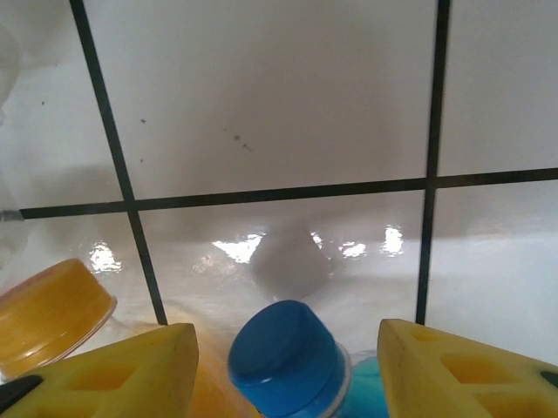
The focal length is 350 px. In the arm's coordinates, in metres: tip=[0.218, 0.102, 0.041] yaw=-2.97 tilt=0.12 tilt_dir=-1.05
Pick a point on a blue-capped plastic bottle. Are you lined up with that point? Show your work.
Blue-capped plastic bottle: pixel (281, 353)
Where the gripper would land: (286, 339)
Offset right in the picture ≈ -0.001 m
Offset up in the picture ≈ -0.001 m
Picture right, in the arm's axes = (cos(yaw), sin(yaw)) = (cos(-2.97), sin(-2.97)) = (-0.985, -0.171)
Picture up, in the arm's axes = (-sin(yaw), cos(yaw)) = (0.171, -0.985)
Move = offset right × picture right + offset up × picture up = -0.001 × (-0.985, -0.171) + (-0.001) × (0.171, -0.985) = (0.001, 0.001) m
Target = tip + move = (0.218, 0.102) + (0.001, 0.001) = (0.219, 0.103) m
Length of the move = √(0.001² + 0.001²) = 0.001 m
Lined up (within 0.02 m)? 0.001 < 0.02, so yes
